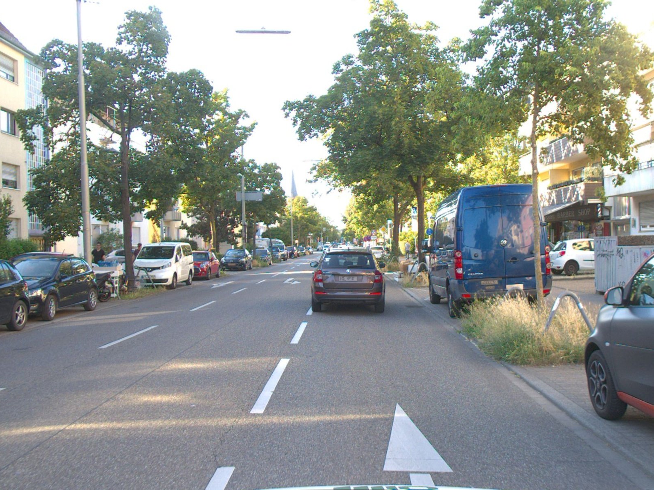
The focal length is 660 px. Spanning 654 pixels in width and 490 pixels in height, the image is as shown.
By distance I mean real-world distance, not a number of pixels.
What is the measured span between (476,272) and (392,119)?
1122 centimetres

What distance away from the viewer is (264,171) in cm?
5445

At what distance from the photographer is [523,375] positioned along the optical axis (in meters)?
7.89

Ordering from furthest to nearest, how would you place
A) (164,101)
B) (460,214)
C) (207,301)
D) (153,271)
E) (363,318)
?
(153,271)
(164,101)
(207,301)
(363,318)
(460,214)

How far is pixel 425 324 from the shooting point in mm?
13307

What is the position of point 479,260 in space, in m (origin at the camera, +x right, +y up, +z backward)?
(3.04, -0.30, -13.06)

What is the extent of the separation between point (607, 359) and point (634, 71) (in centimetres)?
490

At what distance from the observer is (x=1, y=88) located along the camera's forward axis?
35011mm

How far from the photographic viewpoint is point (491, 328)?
936cm

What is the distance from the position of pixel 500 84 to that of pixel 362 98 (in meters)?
20.6

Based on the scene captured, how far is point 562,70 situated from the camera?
926 cm

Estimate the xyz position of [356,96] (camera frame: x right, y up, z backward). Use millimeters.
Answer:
(1174, 5693, -26540)

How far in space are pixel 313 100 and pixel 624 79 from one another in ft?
59.5

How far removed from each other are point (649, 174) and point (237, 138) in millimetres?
21046

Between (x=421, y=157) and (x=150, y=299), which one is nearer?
(x=150, y=299)

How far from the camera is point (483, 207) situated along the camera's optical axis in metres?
13.2

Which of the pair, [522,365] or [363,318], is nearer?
[522,365]

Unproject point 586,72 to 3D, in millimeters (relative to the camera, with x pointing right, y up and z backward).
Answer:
(3717, 2361, -9306)

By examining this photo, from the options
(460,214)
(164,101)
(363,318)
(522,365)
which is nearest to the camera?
(522,365)

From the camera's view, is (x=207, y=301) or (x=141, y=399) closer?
(x=141, y=399)

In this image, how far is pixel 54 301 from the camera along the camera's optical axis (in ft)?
52.3

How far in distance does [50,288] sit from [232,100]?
24.8 meters

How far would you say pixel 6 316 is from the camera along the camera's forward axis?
13396 mm
